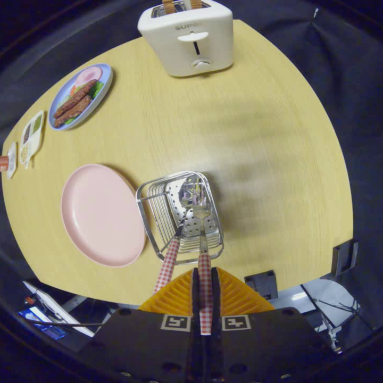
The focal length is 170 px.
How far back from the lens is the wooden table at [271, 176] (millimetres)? Roughly 236 millimeters
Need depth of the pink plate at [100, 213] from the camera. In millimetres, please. Roughly 287 millimeters
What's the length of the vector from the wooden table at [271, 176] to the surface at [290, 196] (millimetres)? Roughly 48 millimeters
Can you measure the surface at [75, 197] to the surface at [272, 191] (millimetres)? Roughly 366 millimeters
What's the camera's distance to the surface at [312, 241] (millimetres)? Roughly 225 millimeters
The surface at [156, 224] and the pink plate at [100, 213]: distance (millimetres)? Roughly 115 millimeters
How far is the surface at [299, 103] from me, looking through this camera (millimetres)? Roughly 217 millimeters
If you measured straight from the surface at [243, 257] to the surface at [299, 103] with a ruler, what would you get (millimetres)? Roughly 322 millimeters
